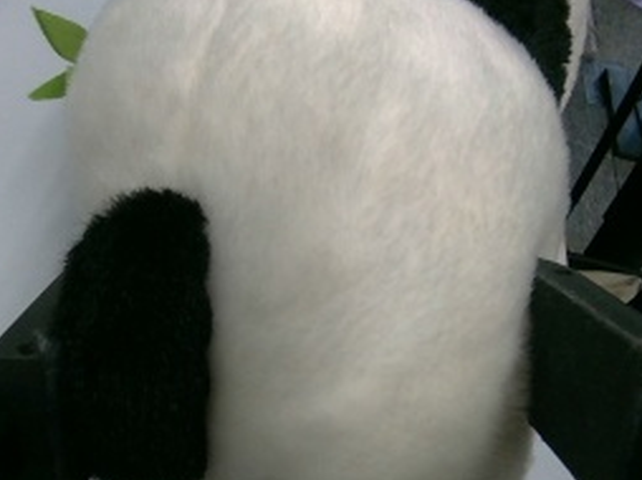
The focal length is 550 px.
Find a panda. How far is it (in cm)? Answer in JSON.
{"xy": [319, 92], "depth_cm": 6.8}
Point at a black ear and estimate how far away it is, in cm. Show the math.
Position in the image: (132, 317)
Opposite edges: (56, 341), (208, 341)
Span in pixels = 208 - 56 = 152 px
Real span ≈ 2.0 cm
Distance = focal length × real span / span in pixels = 550 × 2.0 / 152 = 7.2 cm
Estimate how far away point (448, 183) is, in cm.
6.9
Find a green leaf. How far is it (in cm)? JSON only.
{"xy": [66, 34], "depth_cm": 25.7}
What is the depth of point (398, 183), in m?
0.068
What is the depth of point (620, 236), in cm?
49.2
